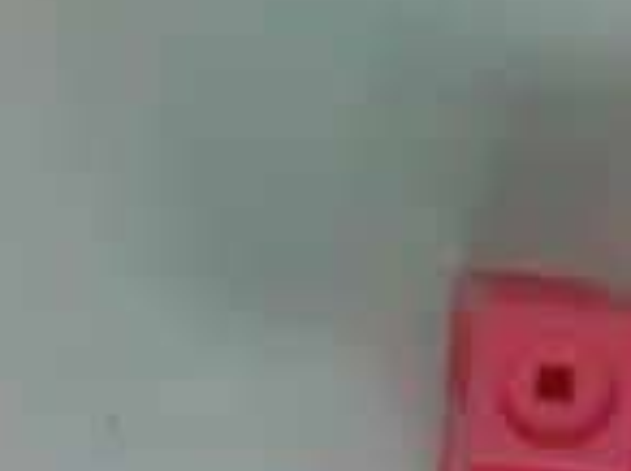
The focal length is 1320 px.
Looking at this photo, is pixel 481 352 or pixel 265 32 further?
pixel 265 32

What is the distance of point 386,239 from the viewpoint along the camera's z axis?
0.186 meters

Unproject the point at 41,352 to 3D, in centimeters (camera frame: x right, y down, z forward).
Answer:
(-3.8, 1.6, 19.0)

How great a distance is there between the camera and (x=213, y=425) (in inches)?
7.44

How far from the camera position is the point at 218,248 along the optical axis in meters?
0.188

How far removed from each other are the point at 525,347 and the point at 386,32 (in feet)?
0.183

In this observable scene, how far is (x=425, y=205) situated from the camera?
7.32 inches

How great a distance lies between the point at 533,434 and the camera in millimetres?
151

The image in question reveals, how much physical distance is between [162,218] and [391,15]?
0.043 meters

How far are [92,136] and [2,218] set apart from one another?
1.7 centimetres

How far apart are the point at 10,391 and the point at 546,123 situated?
0.276ft

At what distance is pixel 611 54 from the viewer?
0.184 meters

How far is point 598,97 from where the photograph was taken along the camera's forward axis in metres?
0.184

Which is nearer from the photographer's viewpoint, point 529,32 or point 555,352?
point 555,352

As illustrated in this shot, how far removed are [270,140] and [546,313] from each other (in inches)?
2.15

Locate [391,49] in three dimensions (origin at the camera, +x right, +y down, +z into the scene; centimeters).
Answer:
(1.1, -2.6, 18.5)

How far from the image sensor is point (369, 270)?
18.7 cm

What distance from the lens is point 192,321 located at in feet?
0.618

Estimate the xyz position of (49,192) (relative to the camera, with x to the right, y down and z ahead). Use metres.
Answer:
(-0.037, -0.006, 0.189)
